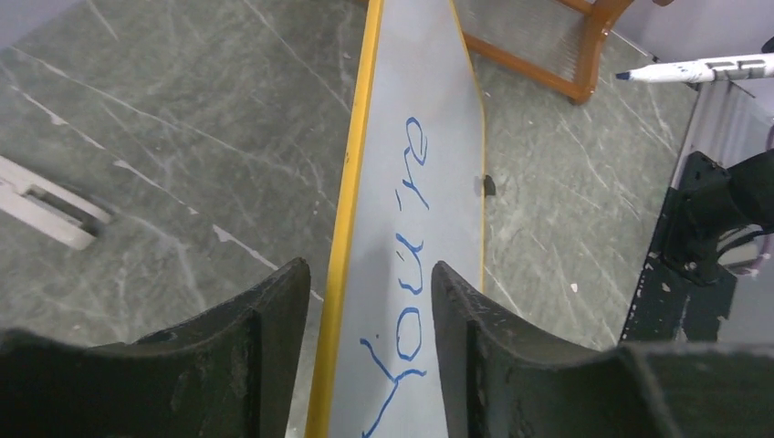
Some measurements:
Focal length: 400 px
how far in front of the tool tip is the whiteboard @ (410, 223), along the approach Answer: roughly 5.4 centimetres
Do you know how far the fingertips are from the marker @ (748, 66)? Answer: roughly 18.3 centimetres
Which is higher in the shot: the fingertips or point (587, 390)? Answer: the fingertips
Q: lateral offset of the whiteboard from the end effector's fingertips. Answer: right 1.9 centimetres
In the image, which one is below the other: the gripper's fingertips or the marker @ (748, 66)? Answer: the gripper's fingertips
